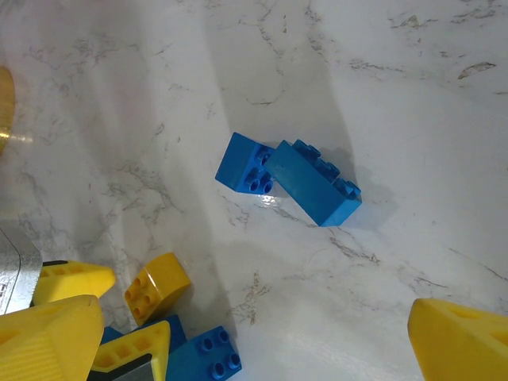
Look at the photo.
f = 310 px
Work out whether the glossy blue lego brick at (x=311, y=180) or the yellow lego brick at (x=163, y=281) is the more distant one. yellow lego brick
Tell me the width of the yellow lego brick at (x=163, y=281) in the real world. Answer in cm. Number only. 4
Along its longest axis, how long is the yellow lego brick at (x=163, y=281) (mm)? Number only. 53
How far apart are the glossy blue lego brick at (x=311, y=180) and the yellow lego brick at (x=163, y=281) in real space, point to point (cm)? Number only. 15
